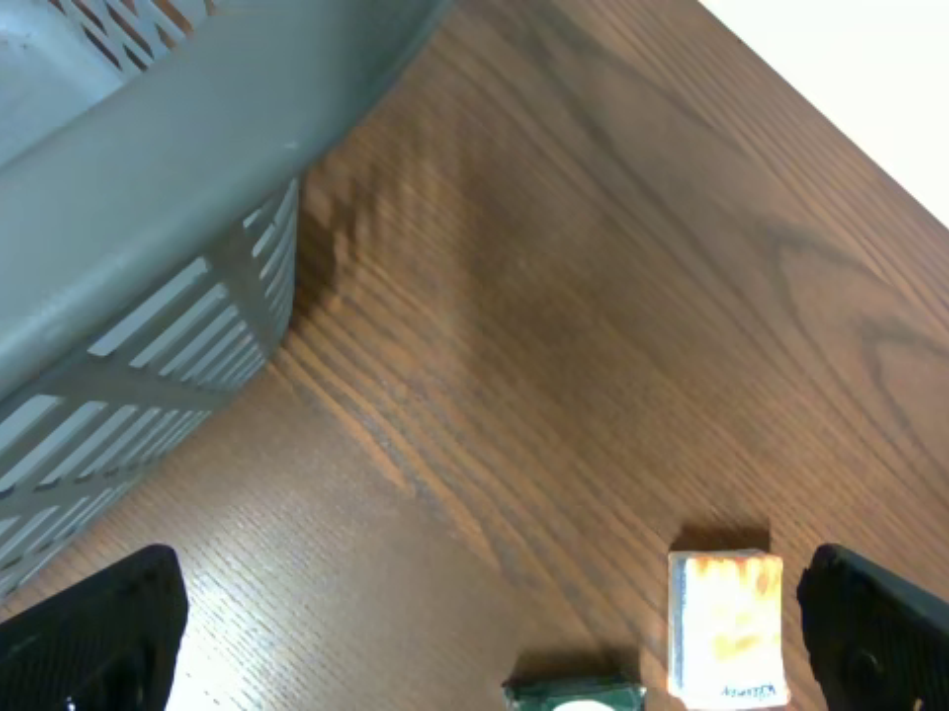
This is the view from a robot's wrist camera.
> I need the approach-axis distance from the fingertips to the grey slatted plastic basket located at (x=76, y=178). Answer in meters.
About 0.012 m.
> how much sideways and how much vertical for the gripper to target the grey slatted plastic basket located at (x=76, y=178)
Answer in meters.
0.051 m to the left, 0.057 m up.
